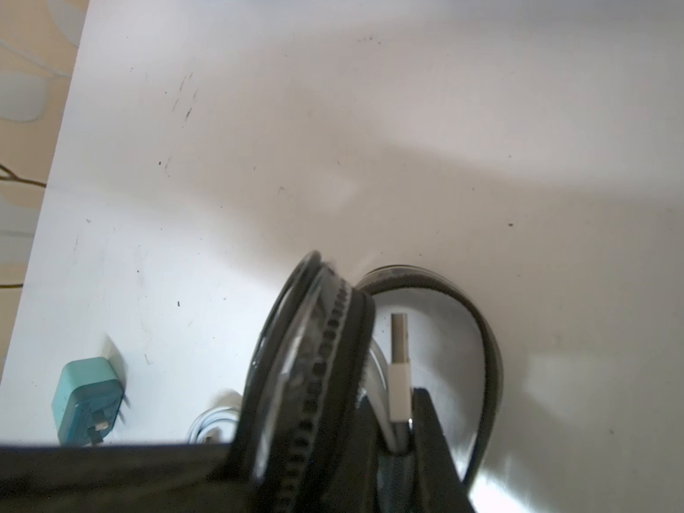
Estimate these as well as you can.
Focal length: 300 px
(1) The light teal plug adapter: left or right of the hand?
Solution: Left
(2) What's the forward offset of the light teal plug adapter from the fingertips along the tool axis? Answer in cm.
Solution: 8.0 centimeters
